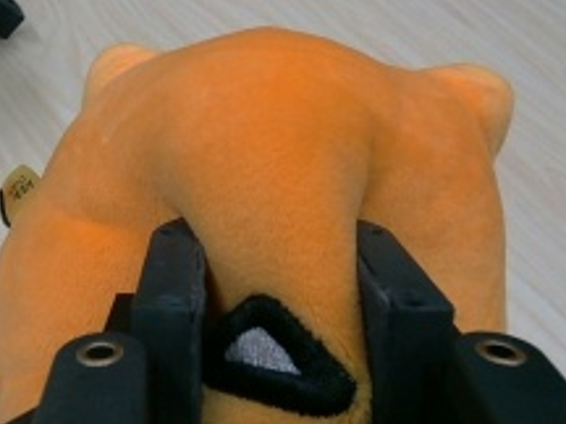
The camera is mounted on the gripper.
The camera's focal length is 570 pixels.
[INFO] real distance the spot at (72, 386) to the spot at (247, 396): 2.6 cm
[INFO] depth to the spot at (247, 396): 7.8 cm
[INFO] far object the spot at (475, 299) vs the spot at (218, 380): The spot at (475, 299)
